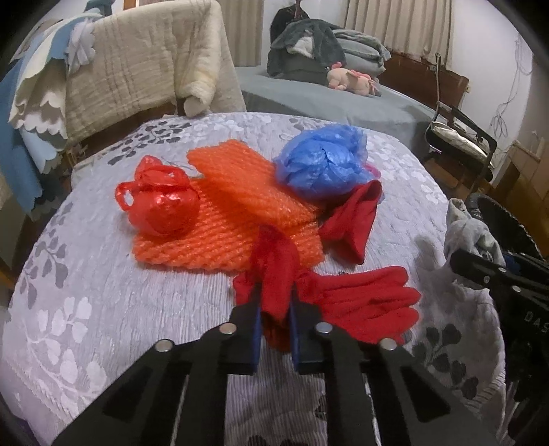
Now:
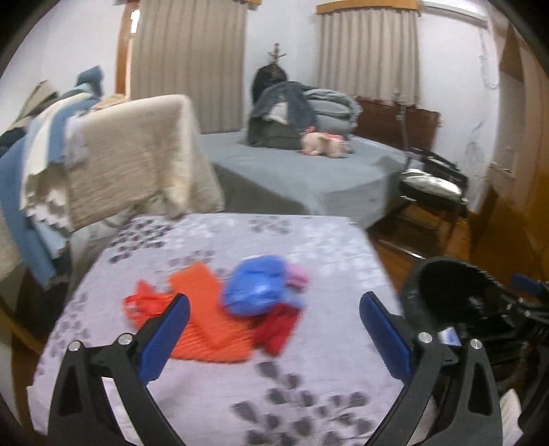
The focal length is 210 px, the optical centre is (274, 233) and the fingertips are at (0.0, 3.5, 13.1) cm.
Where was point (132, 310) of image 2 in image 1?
[132, 195]
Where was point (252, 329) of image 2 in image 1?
[320, 221]
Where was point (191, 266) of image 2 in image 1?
[222, 144]
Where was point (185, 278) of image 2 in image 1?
[216, 151]
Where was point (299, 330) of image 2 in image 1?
[376, 234]
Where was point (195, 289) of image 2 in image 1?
[233, 162]
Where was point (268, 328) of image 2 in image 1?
[350, 216]
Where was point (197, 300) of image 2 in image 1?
[238, 173]
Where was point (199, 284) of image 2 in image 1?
[238, 157]
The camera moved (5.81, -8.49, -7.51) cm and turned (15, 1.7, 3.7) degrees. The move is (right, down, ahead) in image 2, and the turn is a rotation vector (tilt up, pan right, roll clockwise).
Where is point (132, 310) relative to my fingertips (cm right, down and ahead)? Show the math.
Match in image 1: (132, 195)
Lens distortion: too large to triangulate
Depth by eye ≈ 20.8 cm
Right of the camera ≈ -18.0 cm
Down from the camera ≈ 9.8 cm
From the fingertips = (right, down, depth) − fingertips = (-18.0, 9.8, 20.8) − (0.0, 3.5, 13.1) = (-18.0, 6.3, 7.7) cm
Is that point where the fingertips would close? no
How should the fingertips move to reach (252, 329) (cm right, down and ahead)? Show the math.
Match in image 1: (320, 221)
Lens distortion: small
Corrected for the turn = (320, 221) rotated by (-15, -1.7, -3.7) degrees = (315, 274)
Shift in x = 315 − 252 = 63 px
Pixels from centre = 315 − 274 = 41 px
Depth = (focal length × move right − pixels from centre × move ahead) ÷ shift = (210 × 5.81 − 41 × (-7.51)) ÷ 63 = (1220.1 − (-307.91)) ÷ 63 = 1528.01 ÷ 63 = 24.3 cm
Right of the camera ≈ -2.7 cm
Down from the camera ≈ 12.0 cm
From the fingertips = (right, down, depth) − fingertips = (-2.7, 12.0, 24.3) − (0.0, 3.5, 13.1) = (-2.7, 8.5, 11.2) cm
Is that point where the fingertips would close? no
